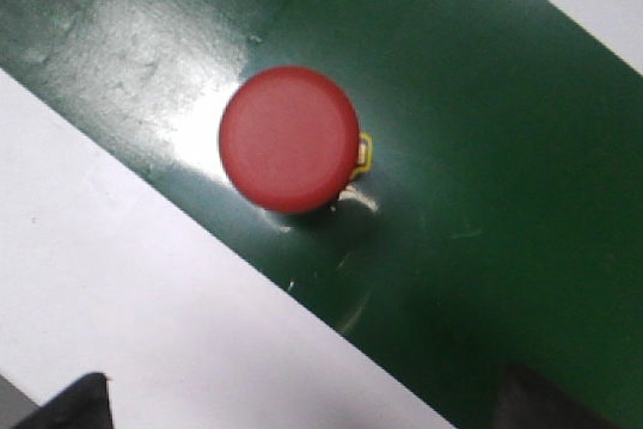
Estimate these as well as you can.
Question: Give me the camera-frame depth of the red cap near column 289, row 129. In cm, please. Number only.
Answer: 16

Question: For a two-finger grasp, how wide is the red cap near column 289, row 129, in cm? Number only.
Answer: 4

